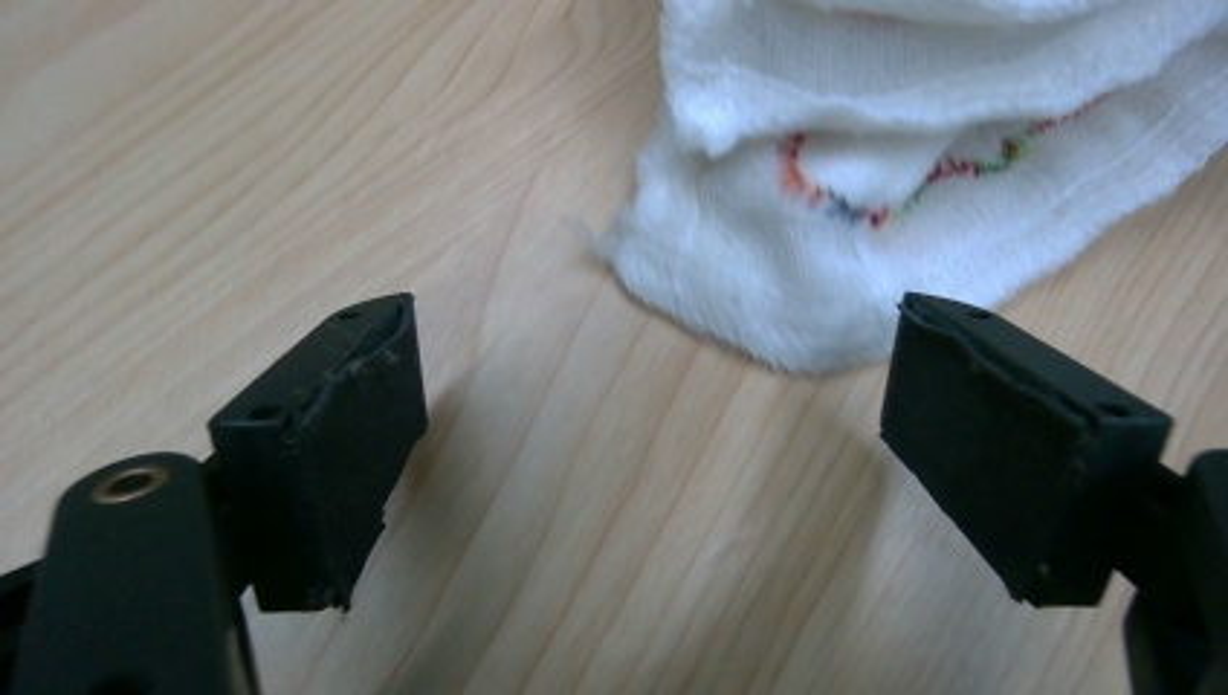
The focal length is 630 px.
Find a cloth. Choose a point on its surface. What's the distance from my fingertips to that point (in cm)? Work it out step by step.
Where the fingertips would meet: pixel (670, 359), depth ≈ 11.2 cm
Cloth: pixel (777, 259), depth ≈ 11.5 cm
Forward = object depth - fingertip depth = 11.5 - 11.2 = 0.3 cm
Right of the fingertips ≈ 2.0 cm
Down from the fingertips ≈ -1.8 cm
Distance = sqrt(forward^2 + right^2 + down^2) = sqrt(0.3^2 + 2.0^2 + (-1.8)^2) = 2.7 cm
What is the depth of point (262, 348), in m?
0.108
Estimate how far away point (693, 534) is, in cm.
9.9
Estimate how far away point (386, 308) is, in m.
0.087
